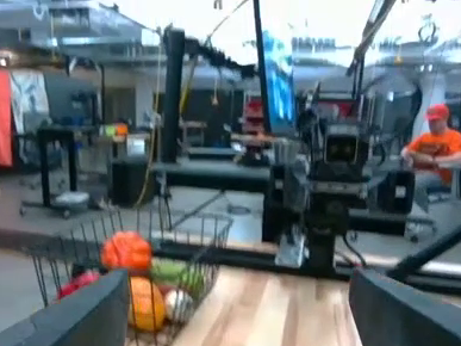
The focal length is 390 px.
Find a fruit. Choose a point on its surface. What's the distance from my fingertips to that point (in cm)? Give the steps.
Where the fingertips would meet: at (242, 284), depth ≈ 11.0 cm
Fruit: at (125, 251), depth ≈ 61.7 cm
Forward = object depth - fingertip depth = 61.7 - 11.0 = 50.7 cm
Right of the fingertips ≈ -14.0 cm
Down from the fingertips ≈ 3.5 cm
Total distance = sqrt(forward^2 + right^2 + down^2) = sqrt(50.7^2 + (-14.0)^2 + 3.5^2) = 52.7 cm
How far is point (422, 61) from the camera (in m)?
4.489
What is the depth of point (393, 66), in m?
4.508
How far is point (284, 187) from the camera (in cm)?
54.5
